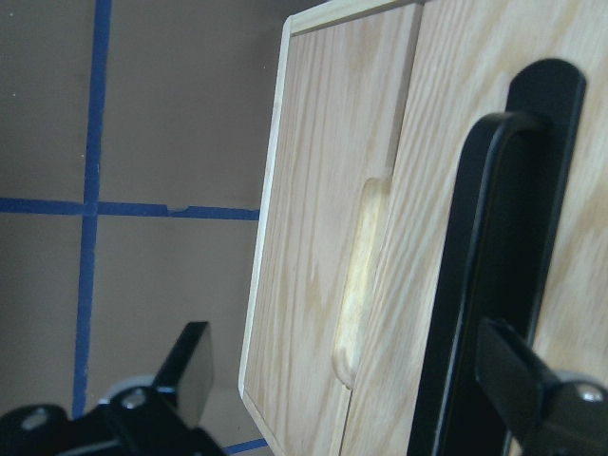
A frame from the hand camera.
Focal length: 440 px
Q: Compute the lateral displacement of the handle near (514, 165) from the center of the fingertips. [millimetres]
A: right by 56 mm
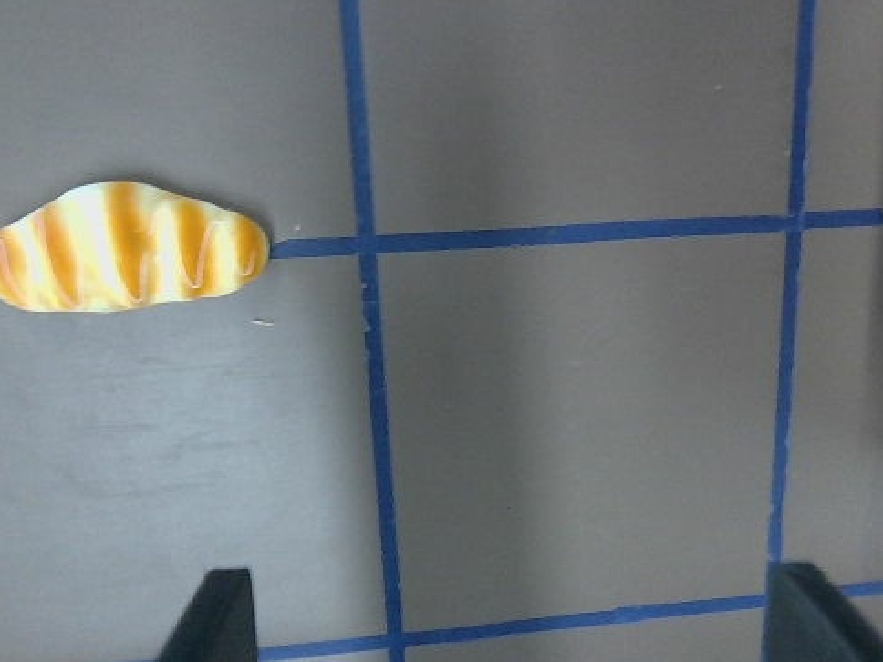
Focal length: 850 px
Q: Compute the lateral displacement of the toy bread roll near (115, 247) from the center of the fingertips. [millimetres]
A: left by 181 mm
